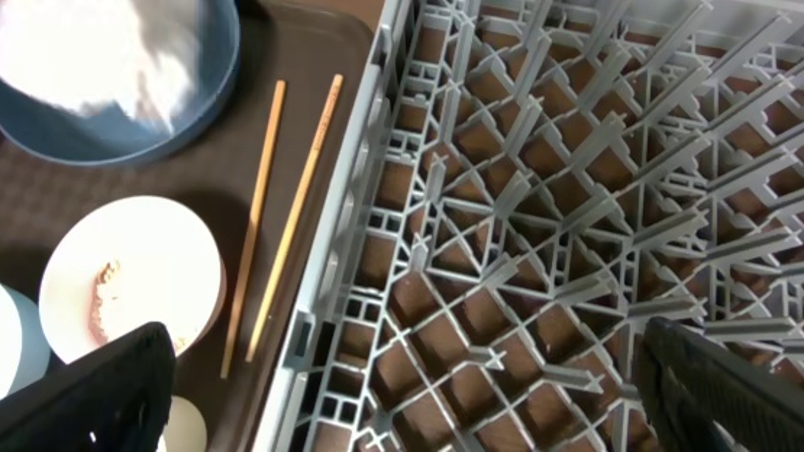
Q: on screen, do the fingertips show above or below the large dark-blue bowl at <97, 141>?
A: below
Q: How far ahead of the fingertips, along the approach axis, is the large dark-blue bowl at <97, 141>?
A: 30.0cm
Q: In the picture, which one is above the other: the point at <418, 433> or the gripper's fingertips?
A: the gripper's fingertips
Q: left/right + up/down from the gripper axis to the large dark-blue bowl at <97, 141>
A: left by 25.3cm, down by 5.5cm
